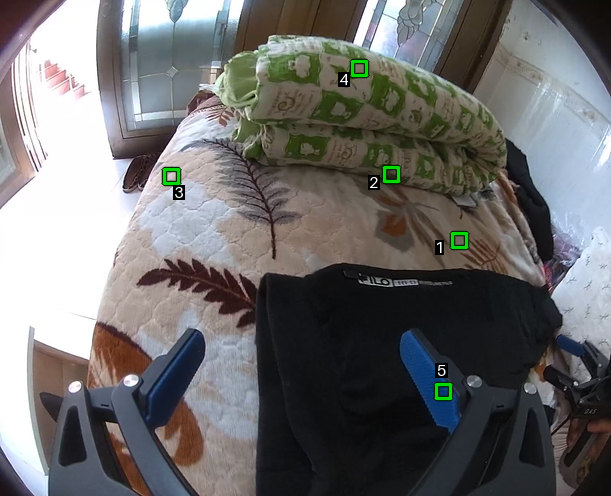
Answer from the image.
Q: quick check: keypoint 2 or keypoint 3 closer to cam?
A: keypoint 3
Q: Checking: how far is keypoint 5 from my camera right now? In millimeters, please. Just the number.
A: 63
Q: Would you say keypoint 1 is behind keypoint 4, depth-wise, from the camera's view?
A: Yes
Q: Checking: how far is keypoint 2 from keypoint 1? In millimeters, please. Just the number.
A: 141
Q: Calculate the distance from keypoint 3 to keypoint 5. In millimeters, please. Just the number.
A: 309
